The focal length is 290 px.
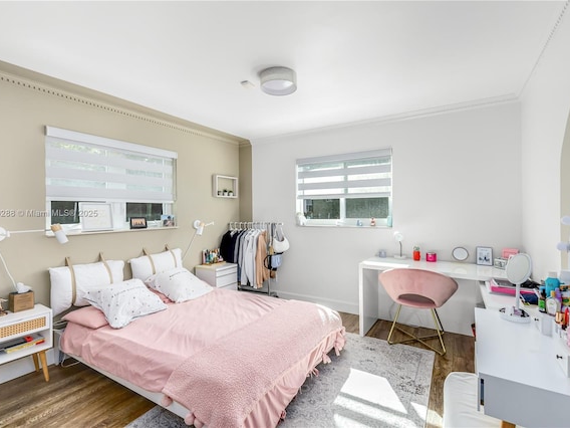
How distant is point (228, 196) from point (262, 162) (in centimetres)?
79

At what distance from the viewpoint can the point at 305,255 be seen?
4.39 m

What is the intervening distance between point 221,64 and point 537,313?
2807 mm

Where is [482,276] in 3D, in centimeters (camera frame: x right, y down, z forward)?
(182, 58, 265)

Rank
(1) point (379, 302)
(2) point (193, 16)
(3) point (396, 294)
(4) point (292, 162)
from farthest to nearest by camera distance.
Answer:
(4) point (292, 162)
(1) point (379, 302)
(3) point (396, 294)
(2) point (193, 16)

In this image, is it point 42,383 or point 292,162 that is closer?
point 42,383

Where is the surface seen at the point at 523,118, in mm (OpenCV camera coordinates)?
(2406, -966, 2898)

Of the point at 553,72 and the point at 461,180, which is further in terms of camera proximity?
the point at 461,180

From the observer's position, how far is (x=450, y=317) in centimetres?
335

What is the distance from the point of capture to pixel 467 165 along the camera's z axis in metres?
3.26

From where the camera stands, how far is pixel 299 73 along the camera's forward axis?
2526 millimetres

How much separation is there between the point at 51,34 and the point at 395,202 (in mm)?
3569

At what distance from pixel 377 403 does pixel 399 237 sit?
1941mm

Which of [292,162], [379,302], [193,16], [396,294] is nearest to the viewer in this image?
[193,16]

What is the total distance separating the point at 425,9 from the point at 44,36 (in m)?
2.49

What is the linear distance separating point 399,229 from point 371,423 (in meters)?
2.27

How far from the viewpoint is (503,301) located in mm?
2100

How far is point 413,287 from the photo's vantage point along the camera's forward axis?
9.30ft

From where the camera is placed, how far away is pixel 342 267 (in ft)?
13.4

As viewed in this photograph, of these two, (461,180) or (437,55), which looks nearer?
(437,55)

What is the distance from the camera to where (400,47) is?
2139 millimetres

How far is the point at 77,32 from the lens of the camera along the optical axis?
1.96 m

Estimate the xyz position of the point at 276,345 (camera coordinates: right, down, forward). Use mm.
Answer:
(-59, 937, 2087)
